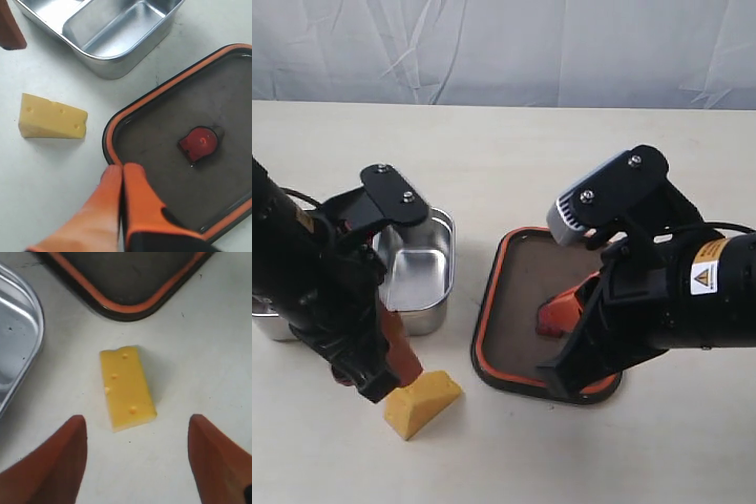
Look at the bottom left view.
closer: the surface at (124, 482) or the surface at (88, 290): The surface at (88, 290).
the surface at (16, 432) camera distance: 0.22m.
lens-to-wedge @ (126, 387) distance: 0.19m.
viewer distance to the surface at (201, 404): 0.24m.
camera-to-surface at (121, 462) distance: 0.23m.
